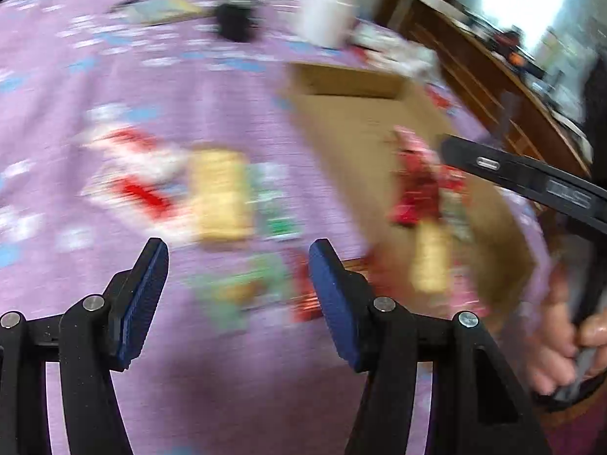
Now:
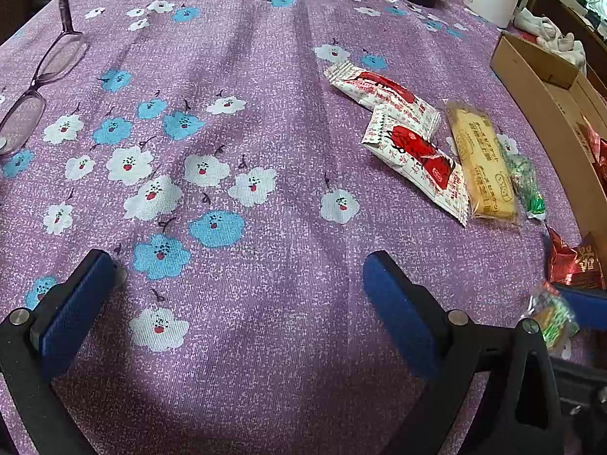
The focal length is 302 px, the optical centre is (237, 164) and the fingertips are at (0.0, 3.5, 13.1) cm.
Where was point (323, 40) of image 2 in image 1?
[102, 100]
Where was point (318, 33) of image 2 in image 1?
[101, 93]
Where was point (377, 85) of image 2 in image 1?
[131, 138]
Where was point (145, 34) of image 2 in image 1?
out of view
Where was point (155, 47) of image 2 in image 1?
out of view
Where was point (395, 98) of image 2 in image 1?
[144, 148]
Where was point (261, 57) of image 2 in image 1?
[49, 123]
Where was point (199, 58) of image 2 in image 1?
[7, 130]
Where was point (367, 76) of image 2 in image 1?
[124, 132]
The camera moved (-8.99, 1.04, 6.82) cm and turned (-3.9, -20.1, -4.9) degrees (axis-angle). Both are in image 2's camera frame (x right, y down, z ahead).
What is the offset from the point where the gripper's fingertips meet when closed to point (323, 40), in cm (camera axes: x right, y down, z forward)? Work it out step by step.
Same point in image 1: (102, 100)
Lens distortion: too large to triangulate
Estimated depth ≈ 20.6 cm
Right of the camera ≈ 6.4 cm
Down from the camera ≈ -9.3 cm
From the fingertips = (right, down, depth) - fingertips = (6.4, -9.3, 20.6) - (0.0, 3.5, 13.1) = (6.4, -12.8, 7.5) cm
Between the fingers? no
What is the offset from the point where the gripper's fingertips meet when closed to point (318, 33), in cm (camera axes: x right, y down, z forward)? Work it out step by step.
Same point in image 1: (101, 93)
Lens distortion: too large to triangulate
Estimated depth ≈ 21.2 cm
Right of the camera ≈ 6.2 cm
Down from the camera ≈ -10.2 cm
From the fingertips = (right, down, depth) - fingertips = (6.2, -10.2, 21.2) - (0.0, 3.5, 13.1) = (6.2, -13.7, 8.1) cm
Between the fingers? no
